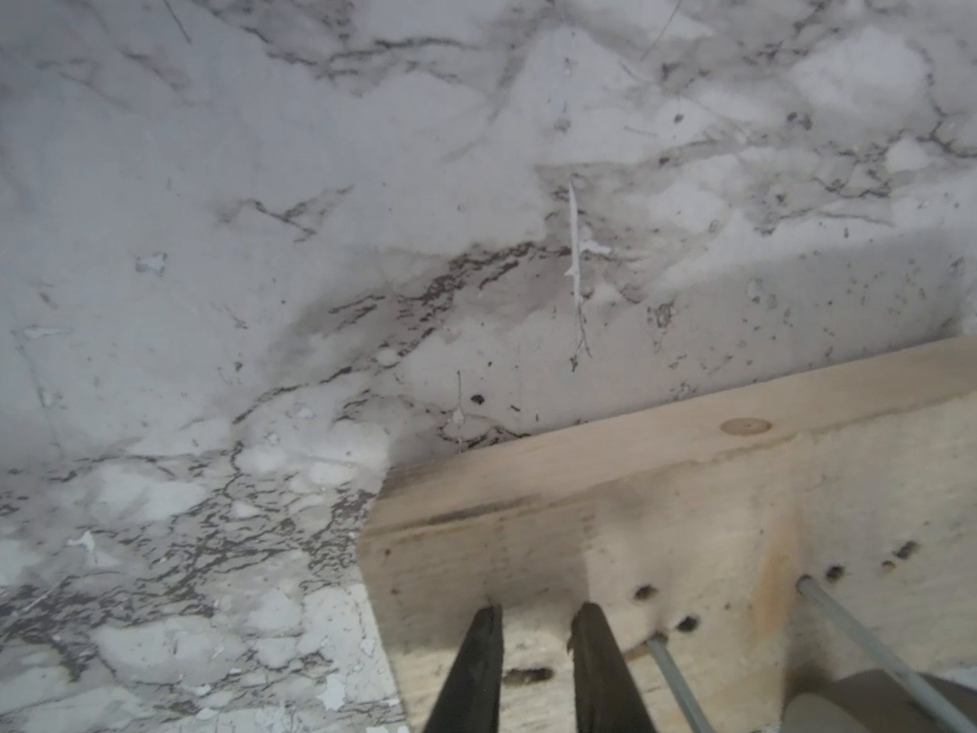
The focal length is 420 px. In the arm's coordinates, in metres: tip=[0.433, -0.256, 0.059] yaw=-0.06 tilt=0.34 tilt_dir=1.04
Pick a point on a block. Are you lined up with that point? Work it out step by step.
Block: at (735, 496)
Spot straight below the gripper: (529, 623)
Error right in the picture ≈ 0.045 m
Error up in the picture ≈ 0.027 m
Picture right, in the arm's axes = (cos(yaw), sin(yaw)) = (cos(-0.06), sin(-0.06)) = (0.998, -0.060)
Picture up, in the arm's axes = (-sin(yaw), cos(yaw)) = (0.060, 0.998)
Move = error right × picture right + error up × picture up = 0.045 × (0.998, -0.060) + 0.027 × (0.060, 0.998) = (0.047, 0.024) m
Goal = tip + move = (0.433, -0.256) + (0.047, 0.024) = (0.480, -0.232) m
Distance to move = √(0.047² + 0.024²) = 0.053 m
Lined up (within 0.02 m)? 0.053 ≥ 0.02, so no
